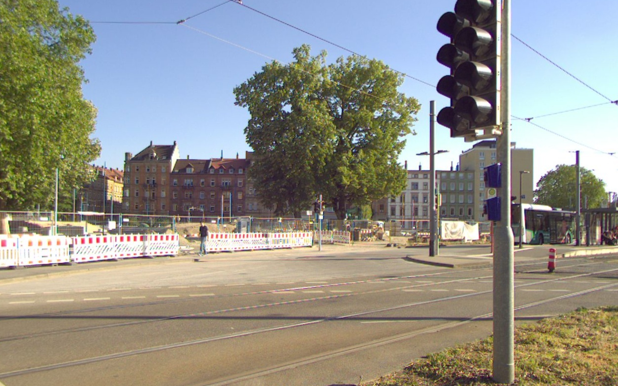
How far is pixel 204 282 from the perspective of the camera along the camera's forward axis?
11.7 metres

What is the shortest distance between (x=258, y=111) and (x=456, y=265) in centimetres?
3755

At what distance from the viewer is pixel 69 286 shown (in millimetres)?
10630

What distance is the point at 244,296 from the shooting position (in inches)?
373

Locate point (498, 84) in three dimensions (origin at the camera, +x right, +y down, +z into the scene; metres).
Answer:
(1.57, -0.87, 4.27)

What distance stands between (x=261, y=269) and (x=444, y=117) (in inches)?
448

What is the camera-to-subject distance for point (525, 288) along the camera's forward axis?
38.5 feet

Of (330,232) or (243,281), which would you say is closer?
(243,281)

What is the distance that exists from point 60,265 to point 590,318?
1500 centimetres

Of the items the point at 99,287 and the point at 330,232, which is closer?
the point at 99,287

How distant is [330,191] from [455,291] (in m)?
45.2

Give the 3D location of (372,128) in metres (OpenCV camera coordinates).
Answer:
(7.12, -6.94, 56.56)

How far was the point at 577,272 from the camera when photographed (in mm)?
16286

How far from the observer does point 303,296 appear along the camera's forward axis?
9666 mm

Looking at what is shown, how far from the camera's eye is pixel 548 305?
365 inches

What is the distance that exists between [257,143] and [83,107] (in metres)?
24.2

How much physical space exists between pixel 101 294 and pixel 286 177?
47.0 meters

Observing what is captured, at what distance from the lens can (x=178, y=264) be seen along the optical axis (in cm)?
1764

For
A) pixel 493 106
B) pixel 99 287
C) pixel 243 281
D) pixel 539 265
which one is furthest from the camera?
pixel 539 265

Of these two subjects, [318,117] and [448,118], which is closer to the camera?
[448,118]

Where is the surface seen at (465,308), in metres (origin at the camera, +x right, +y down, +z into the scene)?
(2.76, 1.98, 8.86)

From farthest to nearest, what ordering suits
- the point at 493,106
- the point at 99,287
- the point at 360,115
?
1. the point at 360,115
2. the point at 99,287
3. the point at 493,106

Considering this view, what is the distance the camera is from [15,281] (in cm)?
1158
